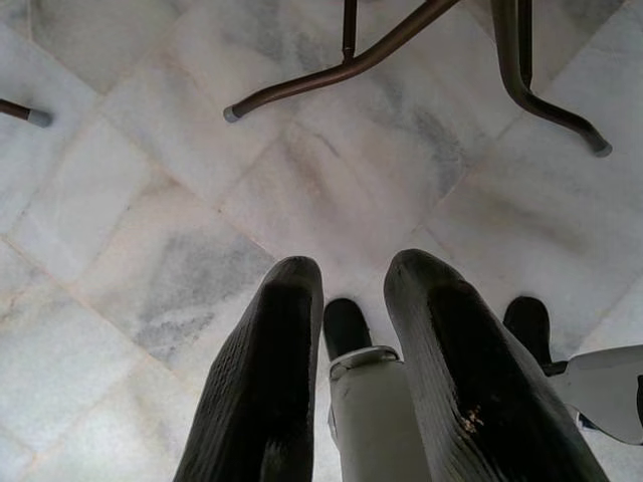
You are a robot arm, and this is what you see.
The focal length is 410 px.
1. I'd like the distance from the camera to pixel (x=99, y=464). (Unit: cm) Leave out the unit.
66.1
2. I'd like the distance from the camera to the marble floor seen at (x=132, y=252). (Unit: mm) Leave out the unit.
687
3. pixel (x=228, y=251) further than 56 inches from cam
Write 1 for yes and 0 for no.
0
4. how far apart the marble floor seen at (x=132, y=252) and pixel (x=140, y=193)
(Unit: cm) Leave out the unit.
10.2
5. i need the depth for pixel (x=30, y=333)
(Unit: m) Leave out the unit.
0.678
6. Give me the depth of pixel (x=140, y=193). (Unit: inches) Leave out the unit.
27.4
